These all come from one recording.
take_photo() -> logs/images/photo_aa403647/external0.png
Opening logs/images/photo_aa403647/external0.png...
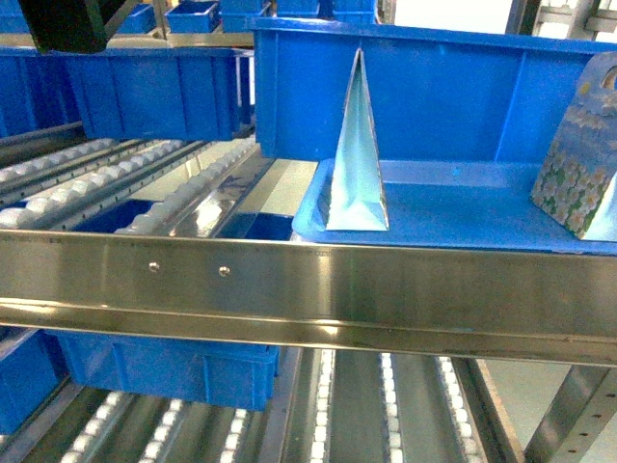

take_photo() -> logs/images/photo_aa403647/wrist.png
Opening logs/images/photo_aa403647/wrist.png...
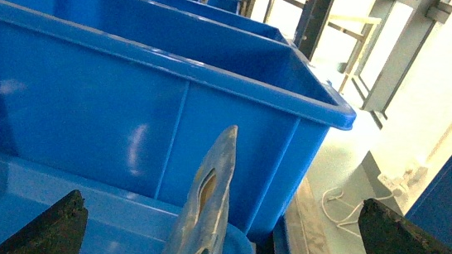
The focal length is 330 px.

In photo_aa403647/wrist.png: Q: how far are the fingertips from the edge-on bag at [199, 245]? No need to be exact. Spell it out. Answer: thirty-eight millimetres
